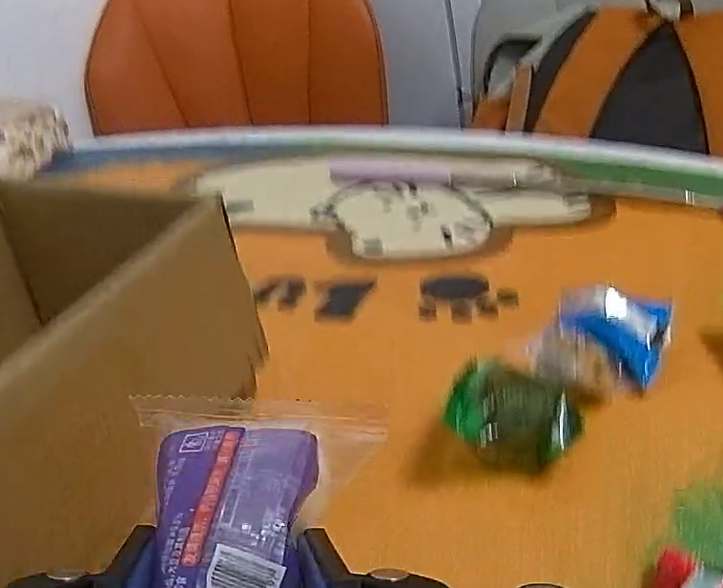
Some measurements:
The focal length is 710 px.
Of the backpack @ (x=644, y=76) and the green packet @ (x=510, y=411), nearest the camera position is the green packet.
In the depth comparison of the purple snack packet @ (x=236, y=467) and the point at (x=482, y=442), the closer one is the purple snack packet @ (x=236, y=467).
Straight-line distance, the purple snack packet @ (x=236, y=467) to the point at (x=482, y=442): 5.3 in.
